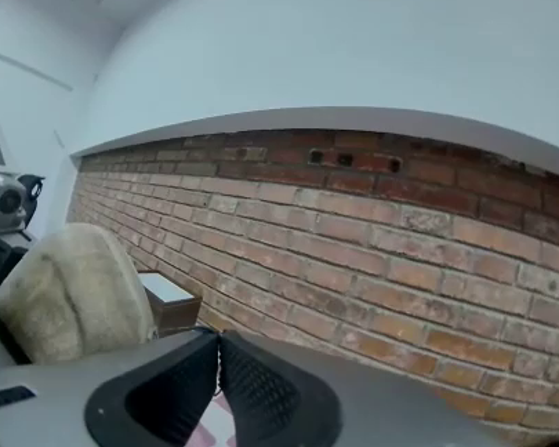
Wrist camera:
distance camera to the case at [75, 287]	5 centimeters.
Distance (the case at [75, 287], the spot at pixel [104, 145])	145 centimeters.
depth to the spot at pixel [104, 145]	97 centimeters.
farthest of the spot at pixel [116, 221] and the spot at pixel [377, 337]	The spot at pixel [116, 221].
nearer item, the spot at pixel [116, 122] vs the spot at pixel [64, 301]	The spot at pixel [64, 301].
